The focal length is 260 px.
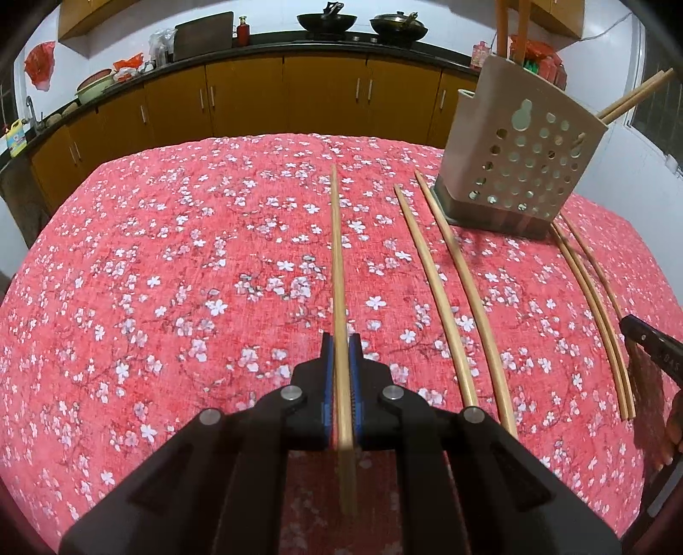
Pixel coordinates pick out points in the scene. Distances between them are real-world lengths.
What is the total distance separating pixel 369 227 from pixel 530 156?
0.144 metres

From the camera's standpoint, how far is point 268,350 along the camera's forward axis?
126mm

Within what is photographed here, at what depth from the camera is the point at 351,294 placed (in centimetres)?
15.3

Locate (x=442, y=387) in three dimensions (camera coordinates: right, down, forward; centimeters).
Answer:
(5.3, 5.6, 11.9)

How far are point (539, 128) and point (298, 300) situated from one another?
0.208 metres

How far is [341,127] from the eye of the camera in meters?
1.176

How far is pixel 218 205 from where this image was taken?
0.199m

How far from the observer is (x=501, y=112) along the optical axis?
0.405 feet

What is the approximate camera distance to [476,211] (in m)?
0.196

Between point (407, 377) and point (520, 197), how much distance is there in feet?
0.584

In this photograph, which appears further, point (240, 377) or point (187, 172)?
point (187, 172)

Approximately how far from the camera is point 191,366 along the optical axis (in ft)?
0.376

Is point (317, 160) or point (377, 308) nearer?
point (377, 308)

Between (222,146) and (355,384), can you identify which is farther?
(222,146)

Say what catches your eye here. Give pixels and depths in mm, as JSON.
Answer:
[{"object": "red floral tablecloth", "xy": [171, 256], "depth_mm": 159}, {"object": "perforated beige plastic utensil holder", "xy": [519, 153], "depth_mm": 147}]

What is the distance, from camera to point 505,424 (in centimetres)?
10.2

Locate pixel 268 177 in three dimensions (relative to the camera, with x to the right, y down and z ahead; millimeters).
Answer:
(-68, -95, 228)

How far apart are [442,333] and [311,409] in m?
0.097
